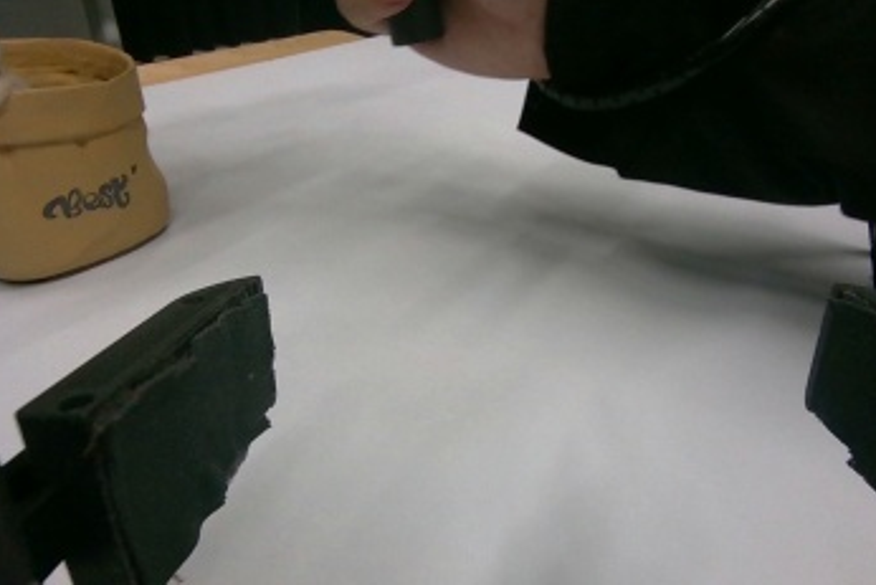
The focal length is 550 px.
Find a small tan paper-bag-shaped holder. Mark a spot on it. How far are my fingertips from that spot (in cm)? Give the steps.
Where the fingertips would meet: at (538, 312), depth ≈ 11.2 cm
Small tan paper-bag-shaped holder: at (56, 181), depth ≈ 20.9 cm
Forward = object depth - fingertip depth = 20.9 - 11.2 = 9.7 cm
Right of the fingertips ≈ -17.6 cm
Down from the fingertips ≈ -4.5 cm
Total distance = √(forward² + right² + down²) = √(9.7² + (-17.6)² + (-4.5)²) = 20.6 cm
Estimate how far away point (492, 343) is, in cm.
23.6
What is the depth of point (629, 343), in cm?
24.9
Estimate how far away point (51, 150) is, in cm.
20.4
